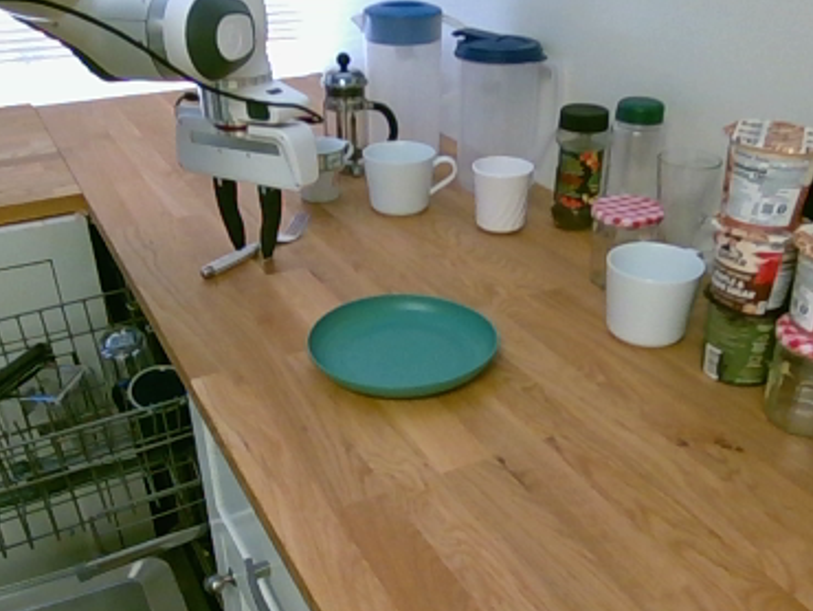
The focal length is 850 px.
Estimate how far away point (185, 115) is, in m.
1.038
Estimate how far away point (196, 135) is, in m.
1.046
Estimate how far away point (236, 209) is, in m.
1.087
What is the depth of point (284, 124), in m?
0.968
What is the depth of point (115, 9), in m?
0.862
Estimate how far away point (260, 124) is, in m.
0.968
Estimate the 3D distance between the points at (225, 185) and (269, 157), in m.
0.100
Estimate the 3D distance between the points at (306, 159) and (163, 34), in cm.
20.5
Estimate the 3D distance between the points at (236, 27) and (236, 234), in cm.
28.4
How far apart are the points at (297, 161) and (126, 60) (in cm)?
20.5
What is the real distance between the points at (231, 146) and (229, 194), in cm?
7.0
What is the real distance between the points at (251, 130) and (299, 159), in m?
0.065
